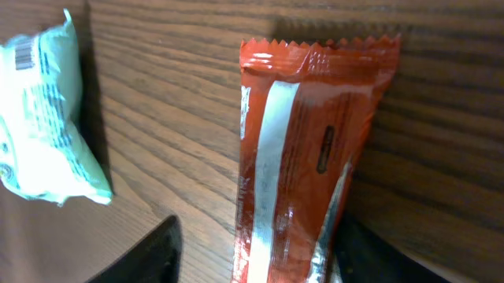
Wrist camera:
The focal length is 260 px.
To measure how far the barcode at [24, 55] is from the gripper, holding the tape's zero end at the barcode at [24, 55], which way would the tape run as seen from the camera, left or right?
Right
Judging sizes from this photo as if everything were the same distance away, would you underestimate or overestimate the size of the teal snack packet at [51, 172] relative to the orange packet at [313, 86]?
Underestimate
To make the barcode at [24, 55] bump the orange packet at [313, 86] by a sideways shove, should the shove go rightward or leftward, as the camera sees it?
Rightward
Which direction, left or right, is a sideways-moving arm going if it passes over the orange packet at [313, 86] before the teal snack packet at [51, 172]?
Left
